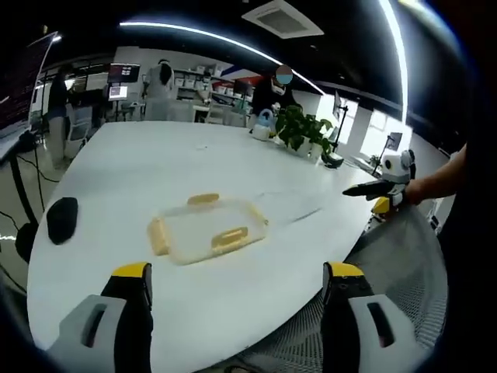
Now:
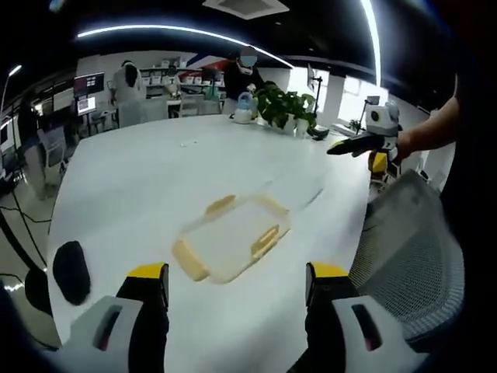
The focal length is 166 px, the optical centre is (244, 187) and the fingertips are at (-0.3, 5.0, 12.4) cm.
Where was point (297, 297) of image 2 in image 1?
[252, 298]
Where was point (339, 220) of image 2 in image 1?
[321, 243]
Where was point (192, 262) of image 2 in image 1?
[160, 239]
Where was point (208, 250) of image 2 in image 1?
[178, 234]
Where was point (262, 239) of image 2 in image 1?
[224, 236]
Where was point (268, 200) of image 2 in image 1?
[252, 207]
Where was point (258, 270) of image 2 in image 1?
[218, 264]
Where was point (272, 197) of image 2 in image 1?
[257, 206]
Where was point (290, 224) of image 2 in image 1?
[265, 233]
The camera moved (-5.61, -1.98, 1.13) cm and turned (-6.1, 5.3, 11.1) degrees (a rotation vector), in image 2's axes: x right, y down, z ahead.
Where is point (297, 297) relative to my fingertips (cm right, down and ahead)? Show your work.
In image 1: (252, 298)
Lens distortion: too large to triangulate
Depth ≈ 16.3 cm
Right of the camera ≈ 6.4 cm
Down from the camera ≈ 13.4 cm
Offset = (right, down, depth) - fingertips = (6.4, 13.4, 16.3) - (-0.3, 5.0, 12.4) = (6.7, 8.4, 3.9) cm
Would the fingertips close on that exact spot? no
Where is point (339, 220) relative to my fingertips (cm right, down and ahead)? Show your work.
In image 1: (321, 243)
Lens distortion: too large to triangulate
Depth ≈ 29.9 cm
Right of the camera ≈ 19.8 cm
Down from the camera ≈ 6.8 cm
Offset = (right, down, depth) - fingertips = (19.8, 6.8, 29.9) - (-0.3, 5.0, 12.4) = (20.1, 1.8, 17.5) cm
Would the fingertips close on that exact spot? no
